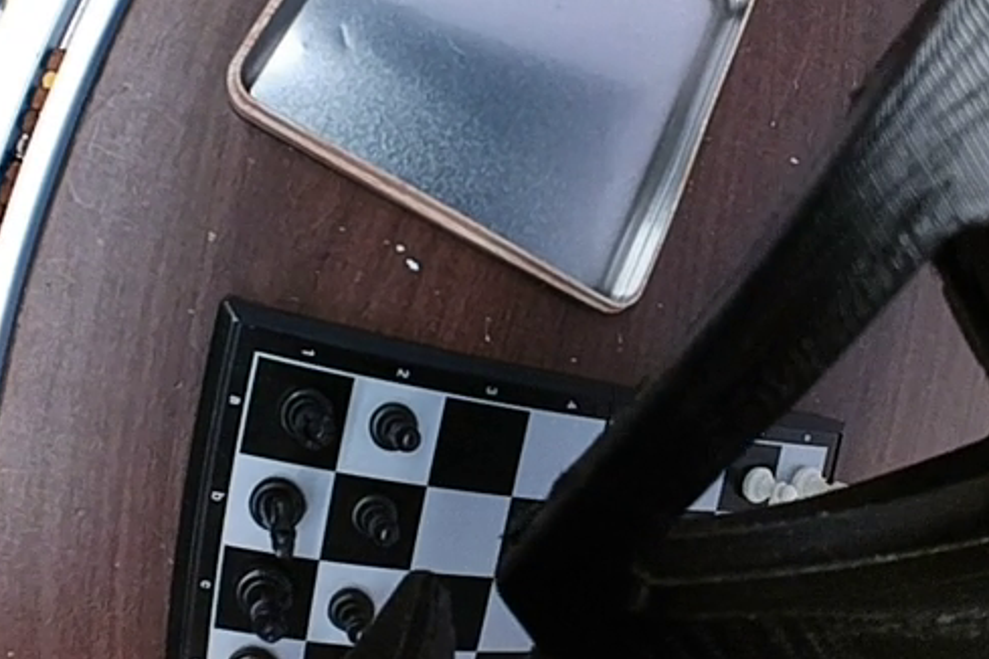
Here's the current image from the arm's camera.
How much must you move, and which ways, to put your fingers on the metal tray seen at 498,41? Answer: left by 2.1cm, up by 5.2cm, forward by 19.8cm
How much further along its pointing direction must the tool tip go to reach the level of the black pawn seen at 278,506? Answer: 7.9cm
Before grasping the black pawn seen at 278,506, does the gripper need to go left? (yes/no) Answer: yes
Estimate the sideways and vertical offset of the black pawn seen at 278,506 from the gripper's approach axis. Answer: left by 8.6cm, down by 6.8cm
